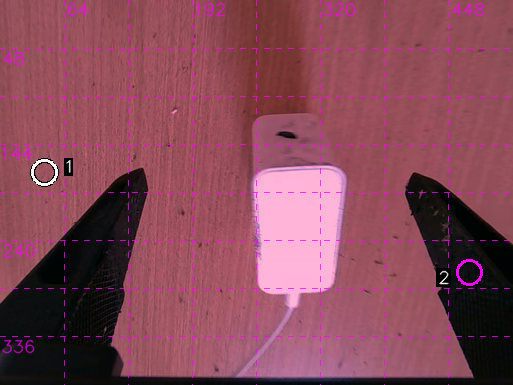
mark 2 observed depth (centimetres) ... 8
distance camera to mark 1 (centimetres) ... 16
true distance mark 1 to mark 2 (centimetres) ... 17
